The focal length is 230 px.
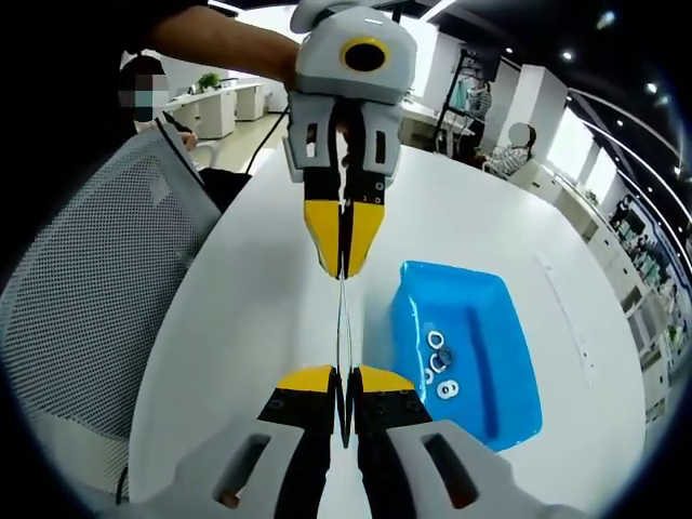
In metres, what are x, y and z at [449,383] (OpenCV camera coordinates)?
(0.091, 0.106, 0.170)

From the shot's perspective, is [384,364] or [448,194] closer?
[384,364]

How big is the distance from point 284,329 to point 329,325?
1.58 inches

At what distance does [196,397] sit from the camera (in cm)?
13.0

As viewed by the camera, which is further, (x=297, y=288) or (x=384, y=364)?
(x=297, y=288)

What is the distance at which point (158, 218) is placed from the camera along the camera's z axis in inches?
7.48

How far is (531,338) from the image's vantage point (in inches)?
8.62

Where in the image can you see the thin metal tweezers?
(343, 318)

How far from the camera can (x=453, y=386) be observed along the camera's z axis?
6.67 inches

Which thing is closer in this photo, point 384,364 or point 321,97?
point 321,97

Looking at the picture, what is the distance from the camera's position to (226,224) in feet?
0.885

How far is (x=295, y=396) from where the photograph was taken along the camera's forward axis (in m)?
0.075

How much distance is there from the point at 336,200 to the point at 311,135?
0.159 feet

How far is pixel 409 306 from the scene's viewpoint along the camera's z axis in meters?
0.171

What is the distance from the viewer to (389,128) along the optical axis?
0.139m

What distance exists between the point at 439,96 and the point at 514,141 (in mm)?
2364

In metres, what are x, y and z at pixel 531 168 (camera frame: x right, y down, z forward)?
(3.035, -1.595, 2.612)

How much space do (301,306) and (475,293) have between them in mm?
184
